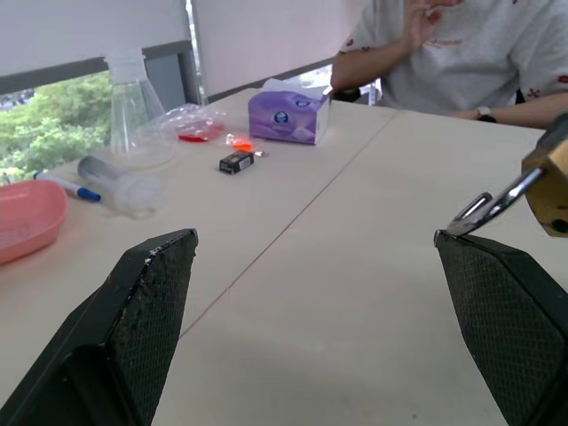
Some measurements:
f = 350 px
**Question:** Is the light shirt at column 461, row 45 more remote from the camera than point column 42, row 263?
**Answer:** Yes.

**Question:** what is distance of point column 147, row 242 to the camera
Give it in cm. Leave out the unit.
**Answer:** 8.2

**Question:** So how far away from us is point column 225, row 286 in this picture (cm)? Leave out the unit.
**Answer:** 28.7

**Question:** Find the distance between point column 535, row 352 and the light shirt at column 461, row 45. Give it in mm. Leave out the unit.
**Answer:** 919

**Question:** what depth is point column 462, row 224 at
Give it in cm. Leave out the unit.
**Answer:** 9.0

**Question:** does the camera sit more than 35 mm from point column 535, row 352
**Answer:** Yes.

